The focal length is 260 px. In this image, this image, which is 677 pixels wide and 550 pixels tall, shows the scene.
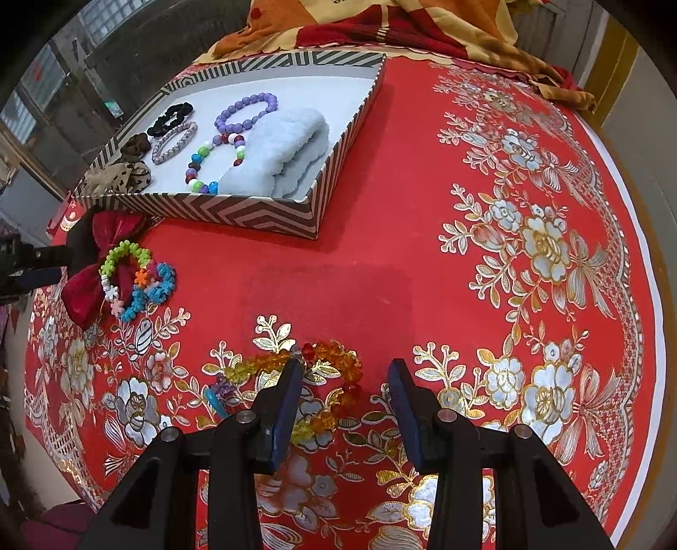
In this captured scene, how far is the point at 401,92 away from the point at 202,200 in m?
0.229

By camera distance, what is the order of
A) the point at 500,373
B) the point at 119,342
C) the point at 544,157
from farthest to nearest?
the point at 544,157, the point at 119,342, the point at 500,373

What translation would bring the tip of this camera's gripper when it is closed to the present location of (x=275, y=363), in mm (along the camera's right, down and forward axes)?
(-36, -3, 2)

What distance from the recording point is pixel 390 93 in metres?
0.204

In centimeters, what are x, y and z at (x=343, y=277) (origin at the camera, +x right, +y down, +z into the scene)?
(0.1, -1.2, 14.4)

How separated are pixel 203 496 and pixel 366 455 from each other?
4.13 inches

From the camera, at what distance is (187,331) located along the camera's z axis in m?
0.140

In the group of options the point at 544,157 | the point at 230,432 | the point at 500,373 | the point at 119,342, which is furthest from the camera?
the point at 544,157

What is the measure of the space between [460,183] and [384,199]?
6.1 cm

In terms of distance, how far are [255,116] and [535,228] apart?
251mm

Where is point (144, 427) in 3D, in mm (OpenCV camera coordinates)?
(-132, 85, 123)

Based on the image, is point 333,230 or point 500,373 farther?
point 333,230

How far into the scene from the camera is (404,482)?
0.108 m

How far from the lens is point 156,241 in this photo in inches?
6.47

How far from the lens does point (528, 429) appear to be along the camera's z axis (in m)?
0.062

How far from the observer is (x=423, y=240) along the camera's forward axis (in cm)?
14.8

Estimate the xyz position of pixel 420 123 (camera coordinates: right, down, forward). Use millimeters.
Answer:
(70, -155, 184)

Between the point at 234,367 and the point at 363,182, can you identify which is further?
the point at 363,182

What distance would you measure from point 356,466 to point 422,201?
0.162 meters

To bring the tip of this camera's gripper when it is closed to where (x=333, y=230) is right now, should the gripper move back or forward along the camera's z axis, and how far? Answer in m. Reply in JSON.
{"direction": "forward", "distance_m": 0.024}

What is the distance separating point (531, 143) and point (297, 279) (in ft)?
0.866

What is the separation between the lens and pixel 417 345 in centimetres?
13.0

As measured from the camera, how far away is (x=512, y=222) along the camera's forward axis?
148mm

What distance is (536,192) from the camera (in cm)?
15.6

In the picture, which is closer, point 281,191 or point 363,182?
point 281,191

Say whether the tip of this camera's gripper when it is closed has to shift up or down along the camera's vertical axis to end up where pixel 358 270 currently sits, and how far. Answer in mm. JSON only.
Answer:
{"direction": "up", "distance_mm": 53}

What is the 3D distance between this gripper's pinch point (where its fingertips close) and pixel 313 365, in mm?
15
